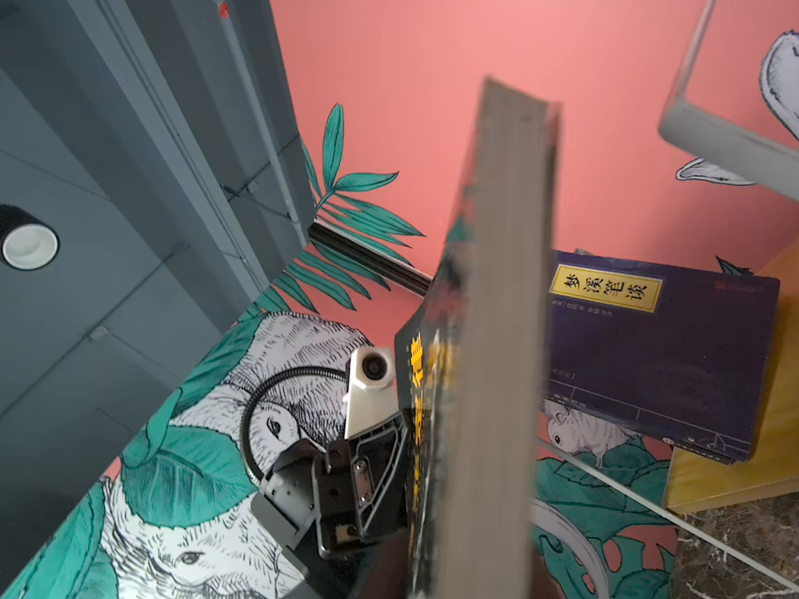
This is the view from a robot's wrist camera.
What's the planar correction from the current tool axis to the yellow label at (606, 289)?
Right by 5 in, down by 2 in.
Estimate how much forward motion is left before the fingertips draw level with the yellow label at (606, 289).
10 in.
